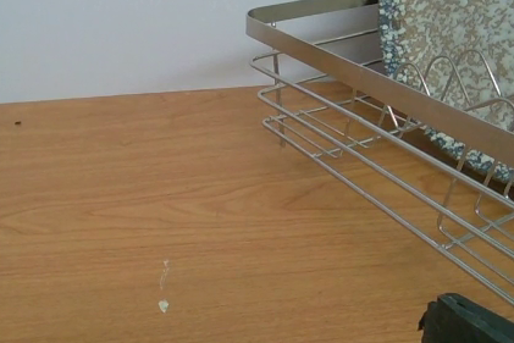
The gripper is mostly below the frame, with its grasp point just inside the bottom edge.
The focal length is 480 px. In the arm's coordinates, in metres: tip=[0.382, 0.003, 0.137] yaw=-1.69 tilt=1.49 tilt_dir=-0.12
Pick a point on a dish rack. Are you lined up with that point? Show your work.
Dish rack: at (392, 95)
Spot straight below the gripper: below the picture
Error right in the picture: about 0.096 m
Error up in the picture: about 0.152 m
Picture right, in the arm's axes = (cos(yaw), sin(yaw)) = (cos(-1.69), sin(-1.69)) = (-0.119, -0.993)
Picture up, in the arm's axes = (-sin(yaw), cos(yaw)) = (0.993, -0.119)
Move = error right * picture right + error up * picture up = 0.096 * (-0.119, -0.993) + 0.152 * (0.993, -0.119) = (0.140, -0.113) m
New position = tip + move = (0.382, 0.003) + (0.140, -0.113) = (0.522, -0.110) m
Length of the move = sqrt(0.140^2 + (-0.113)^2) = 0.180 m
Lined up (within 0.02 m)? 0.180 >= 0.02, so no
